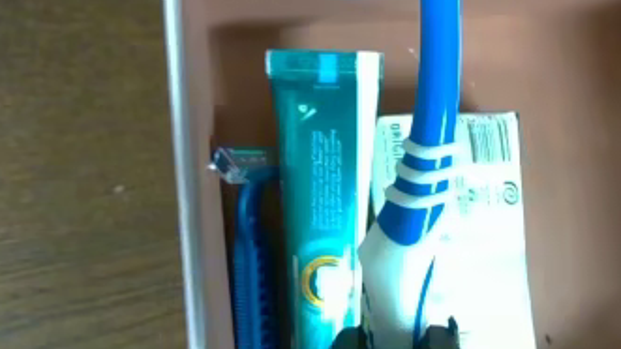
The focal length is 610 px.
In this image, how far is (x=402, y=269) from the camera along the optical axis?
8.5cm

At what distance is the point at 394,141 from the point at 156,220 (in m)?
0.085

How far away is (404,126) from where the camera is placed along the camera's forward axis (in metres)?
0.193

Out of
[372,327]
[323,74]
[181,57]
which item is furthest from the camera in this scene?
[323,74]

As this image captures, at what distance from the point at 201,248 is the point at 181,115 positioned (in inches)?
1.10

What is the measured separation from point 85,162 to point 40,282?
41mm

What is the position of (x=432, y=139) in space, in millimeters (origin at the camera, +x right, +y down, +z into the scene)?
(17, -5, 84)

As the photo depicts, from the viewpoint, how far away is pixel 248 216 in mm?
203

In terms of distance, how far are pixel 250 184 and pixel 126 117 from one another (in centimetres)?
5.0

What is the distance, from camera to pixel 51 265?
0.212 meters

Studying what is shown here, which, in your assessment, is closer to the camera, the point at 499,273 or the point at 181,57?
the point at 181,57

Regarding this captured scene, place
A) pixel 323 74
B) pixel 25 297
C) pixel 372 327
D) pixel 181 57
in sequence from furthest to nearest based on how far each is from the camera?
pixel 25 297 → pixel 323 74 → pixel 181 57 → pixel 372 327

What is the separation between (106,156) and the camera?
0.705 ft

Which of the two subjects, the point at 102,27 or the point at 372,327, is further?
the point at 102,27

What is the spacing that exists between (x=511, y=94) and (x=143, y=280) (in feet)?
0.480

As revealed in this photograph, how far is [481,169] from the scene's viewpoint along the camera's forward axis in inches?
7.56

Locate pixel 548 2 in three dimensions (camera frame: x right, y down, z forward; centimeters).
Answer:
(8.7, -6.3, 21.0)

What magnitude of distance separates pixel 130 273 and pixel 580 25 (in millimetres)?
189

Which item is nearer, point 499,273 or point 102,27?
point 499,273

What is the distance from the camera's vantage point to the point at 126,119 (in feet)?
0.709

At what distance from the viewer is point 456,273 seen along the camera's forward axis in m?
0.189

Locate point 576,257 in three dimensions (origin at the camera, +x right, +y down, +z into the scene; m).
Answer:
(0.101, 0.032, 0.222)

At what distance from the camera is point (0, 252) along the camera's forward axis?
211mm
